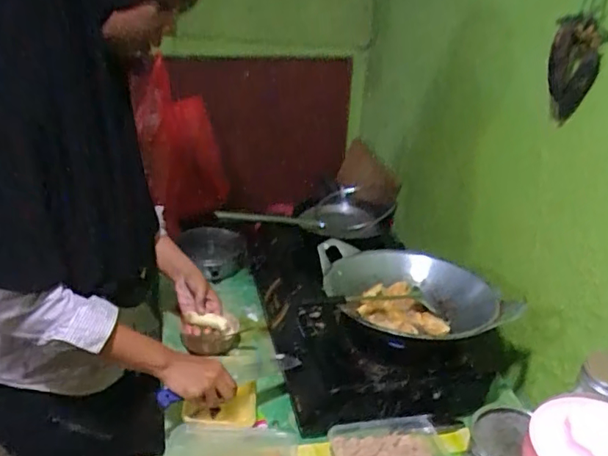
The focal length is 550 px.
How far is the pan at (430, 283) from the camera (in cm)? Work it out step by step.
Endpoints: (323, 275), (520, 315)
Actual size ≈ 37.6 cm
Size in the image = √((520 − 323)² + (315 − 275)²) = 201 px
Distance = focal length × actual size ÷ size in the image = 550 × 37.6 ÷ 201 = 102.9 cm
